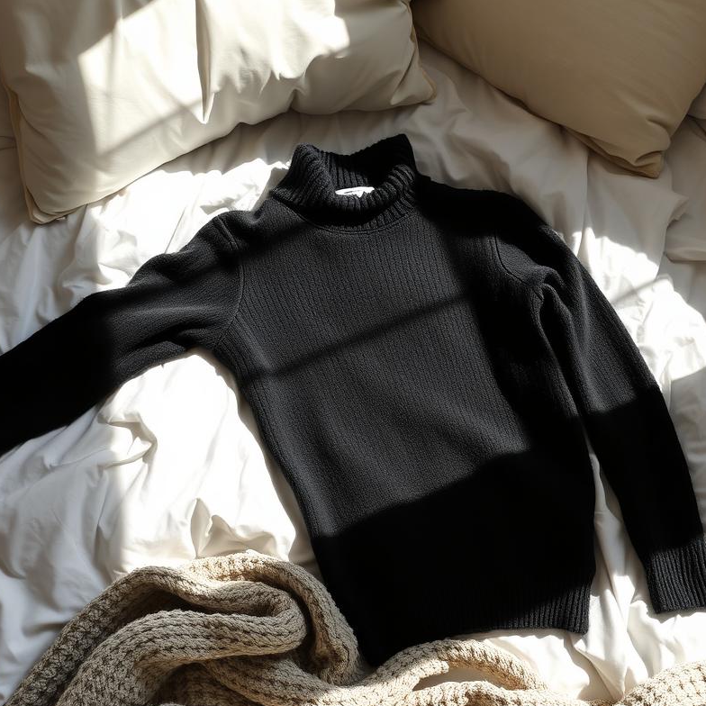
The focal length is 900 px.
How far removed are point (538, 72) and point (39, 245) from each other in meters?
0.84

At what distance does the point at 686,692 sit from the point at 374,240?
0.78 m

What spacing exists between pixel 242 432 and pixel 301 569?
22 cm

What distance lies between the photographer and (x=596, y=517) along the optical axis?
1263 mm

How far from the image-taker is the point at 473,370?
1.37 m

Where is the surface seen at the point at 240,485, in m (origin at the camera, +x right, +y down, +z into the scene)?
(-0.16, 0.19, 1.28)

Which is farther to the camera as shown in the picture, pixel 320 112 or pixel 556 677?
pixel 320 112

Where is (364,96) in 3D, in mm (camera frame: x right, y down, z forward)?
(19, -427, 1489)

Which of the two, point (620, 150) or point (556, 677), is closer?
point (556, 677)

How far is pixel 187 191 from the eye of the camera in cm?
146

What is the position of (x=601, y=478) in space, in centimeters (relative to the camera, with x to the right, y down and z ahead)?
(36, 18, 129)

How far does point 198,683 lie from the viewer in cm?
121

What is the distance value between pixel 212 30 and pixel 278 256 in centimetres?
35

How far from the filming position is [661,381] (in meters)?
1.33

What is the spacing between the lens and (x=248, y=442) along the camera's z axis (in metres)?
1.32

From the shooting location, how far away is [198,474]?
127 centimetres

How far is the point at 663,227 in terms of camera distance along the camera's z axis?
4.59ft

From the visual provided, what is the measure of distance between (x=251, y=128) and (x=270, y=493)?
2.09 ft

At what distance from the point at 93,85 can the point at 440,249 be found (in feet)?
1.90

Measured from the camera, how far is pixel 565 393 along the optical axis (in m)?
1.32
